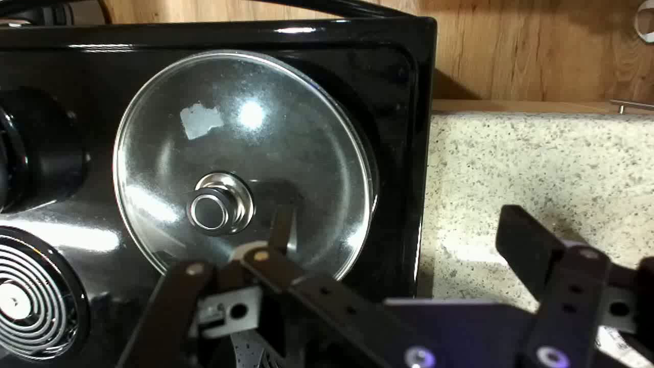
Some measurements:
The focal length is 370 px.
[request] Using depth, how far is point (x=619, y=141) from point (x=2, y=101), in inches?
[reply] About 27.5 in, straight-line.
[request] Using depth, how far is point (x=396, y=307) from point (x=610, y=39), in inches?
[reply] About 53.0 in, straight-line.
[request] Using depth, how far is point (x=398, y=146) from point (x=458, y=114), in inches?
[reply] About 3.7 in, straight-line.
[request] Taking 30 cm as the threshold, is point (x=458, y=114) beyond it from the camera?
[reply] yes
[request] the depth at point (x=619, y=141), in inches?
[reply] It's roughly 15.9 in from the lens.
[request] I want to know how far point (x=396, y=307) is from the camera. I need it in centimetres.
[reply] Somewhere near 9.6 cm.
